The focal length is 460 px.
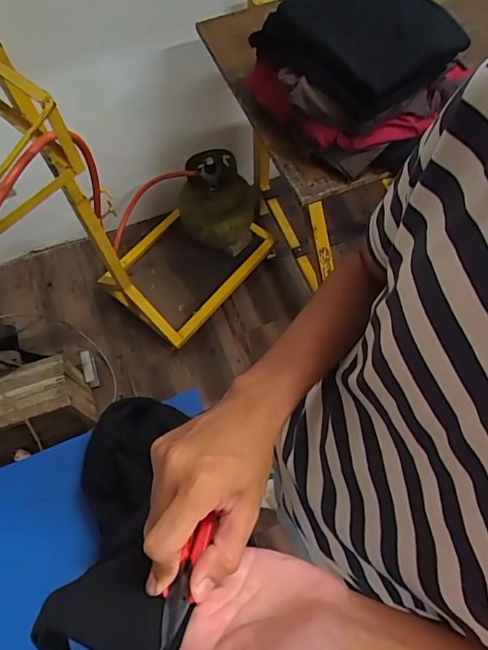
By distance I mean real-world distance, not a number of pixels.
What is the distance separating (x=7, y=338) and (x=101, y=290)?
0.390 metres

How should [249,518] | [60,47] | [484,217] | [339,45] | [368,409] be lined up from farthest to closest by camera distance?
[60,47]
[339,45]
[368,409]
[249,518]
[484,217]

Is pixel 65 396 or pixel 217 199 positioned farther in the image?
pixel 217 199

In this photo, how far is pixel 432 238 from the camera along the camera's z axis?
0.293m

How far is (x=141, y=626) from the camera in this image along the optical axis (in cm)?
28.0

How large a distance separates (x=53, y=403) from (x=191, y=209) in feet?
2.411

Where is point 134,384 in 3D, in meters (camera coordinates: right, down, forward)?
(-0.381, 0.205, 1.617)

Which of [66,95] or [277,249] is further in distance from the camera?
[277,249]

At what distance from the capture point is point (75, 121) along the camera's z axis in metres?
1.545

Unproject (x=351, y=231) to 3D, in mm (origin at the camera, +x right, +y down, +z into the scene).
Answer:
(359, -313, 1535)

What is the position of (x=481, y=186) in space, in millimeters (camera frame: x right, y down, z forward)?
(136, -80, 264)

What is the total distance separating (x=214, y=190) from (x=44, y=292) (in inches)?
31.70

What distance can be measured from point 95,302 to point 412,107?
3.946ft

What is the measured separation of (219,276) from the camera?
168.2cm

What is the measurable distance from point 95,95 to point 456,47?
108.5 cm

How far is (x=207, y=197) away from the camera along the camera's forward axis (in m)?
1.485

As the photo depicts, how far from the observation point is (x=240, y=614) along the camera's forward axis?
0.949ft

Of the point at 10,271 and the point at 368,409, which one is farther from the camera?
the point at 10,271

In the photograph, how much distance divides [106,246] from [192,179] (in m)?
0.406

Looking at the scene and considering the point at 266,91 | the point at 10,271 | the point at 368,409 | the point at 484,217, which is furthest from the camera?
the point at 10,271

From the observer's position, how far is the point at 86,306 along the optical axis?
5.628 feet

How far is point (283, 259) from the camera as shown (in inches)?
70.88

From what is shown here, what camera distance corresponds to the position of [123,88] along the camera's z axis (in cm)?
144.7
